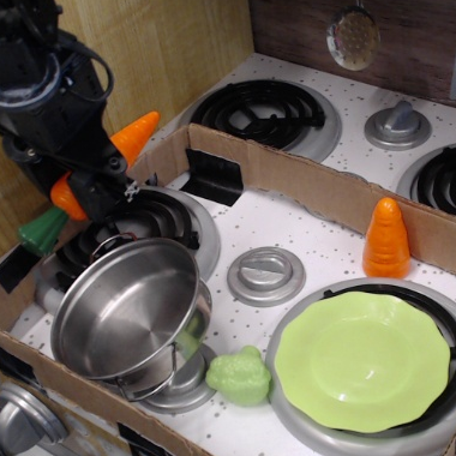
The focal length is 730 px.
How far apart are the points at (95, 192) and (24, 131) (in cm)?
4.9
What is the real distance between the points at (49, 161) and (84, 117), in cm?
5.7
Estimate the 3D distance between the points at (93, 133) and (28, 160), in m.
0.052
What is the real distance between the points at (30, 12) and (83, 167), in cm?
10.1
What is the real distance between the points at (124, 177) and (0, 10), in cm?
10.3
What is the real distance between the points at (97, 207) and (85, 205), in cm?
1.0
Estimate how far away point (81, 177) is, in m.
0.407
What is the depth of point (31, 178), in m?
0.443
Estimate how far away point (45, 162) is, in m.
0.442
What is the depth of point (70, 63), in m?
0.372
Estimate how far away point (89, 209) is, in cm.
43.4
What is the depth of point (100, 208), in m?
0.429
